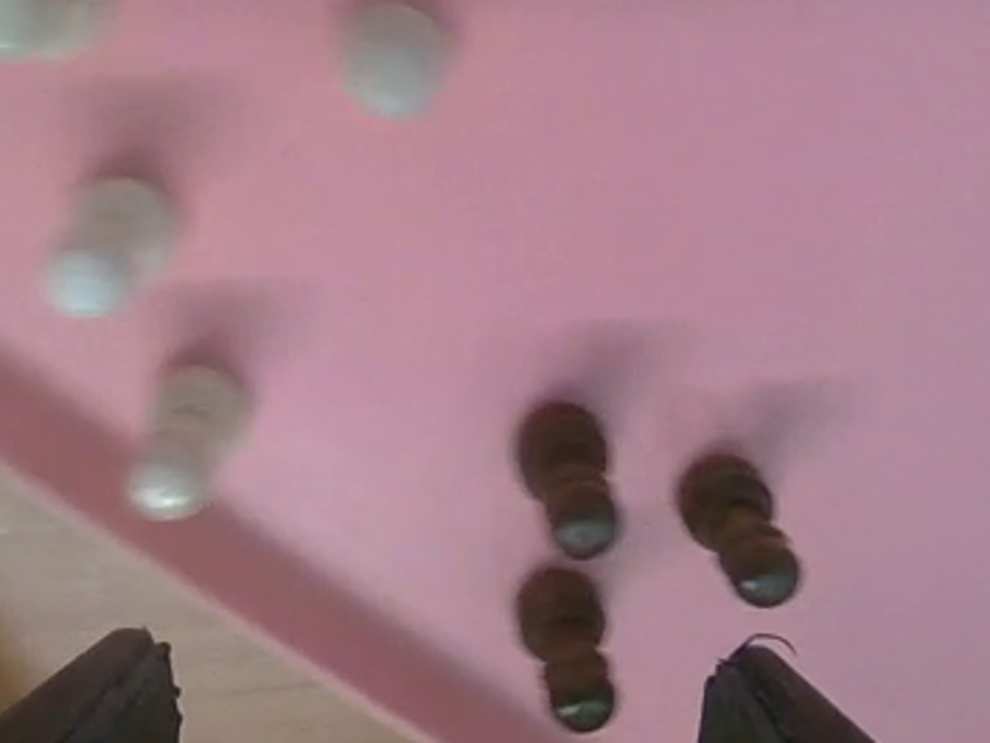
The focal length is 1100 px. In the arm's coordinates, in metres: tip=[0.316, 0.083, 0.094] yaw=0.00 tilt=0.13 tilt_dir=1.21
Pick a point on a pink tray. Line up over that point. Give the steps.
Pink tray: pixel (879, 133)
Where the gripper would land: (428, 354)
Gap right in the picture ~ 0.068 m
Gap up in the picture ~ 0.035 m
Picture right, in the arm's axes = (cos(yaw), sin(yaw)) = (cos(0.00), sin(0.00)) = (1.000, 0.000)
Picture up, in the arm's axes = (-sin(yaw), cos(yaw)) = (0.000, 1.000)
Move = gap right * picture right + gap up * picture up = 0.068 * (1.000, 0.000) + 0.035 * (0.000, 1.000) = (0.068, 0.035) m
Target = tip + move = (0.316, 0.083) + (0.068, 0.035) = (0.384, 0.118) m
Length of the move = sqrt(0.068**2 + 0.035**2) = 0.076 m
Already lined up (within 0.02 m)? 0.076 >= 0.02, so no
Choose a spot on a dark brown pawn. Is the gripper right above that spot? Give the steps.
Dark brown pawn: pixel (724, 500)
Where the gripper would land: (428, 354)
Gap right in the picture ~ 0.047 m
Gap up in the picture ~ -0.022 m
Picture right, in the arm's axes = (cos(yaw), sin(yaw)) = (cos(0.00), sin(0.00)) = (1.000, 0.000)
Picture up, in the arm's axes = (-sin(yaw), cos(yaw)) = (0.000, 1.000)
Move = gap right * picture right + gap up * picture up = 0.047 * (1.000, 0.000) + (-0.022) * (0.000, 1.000) = (0.047, -0.022) m
Target = tip + move = (0.316, 0.083) + (0.047, -0.022) = (0.363, 0.061) m
Length of the move = sqrt(0.047**2 + (-0.022)**2) = 0.052 m
Lined up (within 0.02 m)? 0.052 >= 0.02, so no
